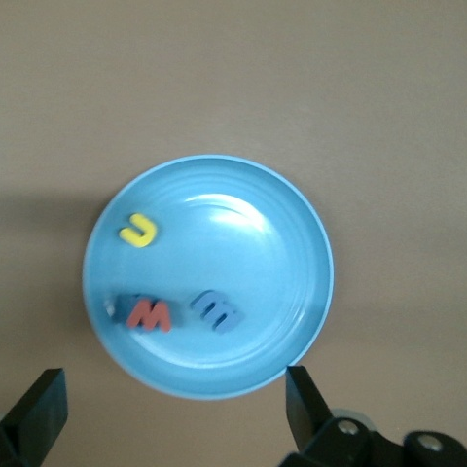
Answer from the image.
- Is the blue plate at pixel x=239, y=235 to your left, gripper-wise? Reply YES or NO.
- NO.
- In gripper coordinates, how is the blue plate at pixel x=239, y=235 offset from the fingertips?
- Right by 4.3 cm; up by 4.2 cm; forward by 15.0 cm.
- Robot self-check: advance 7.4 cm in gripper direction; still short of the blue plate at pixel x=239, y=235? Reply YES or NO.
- YES.
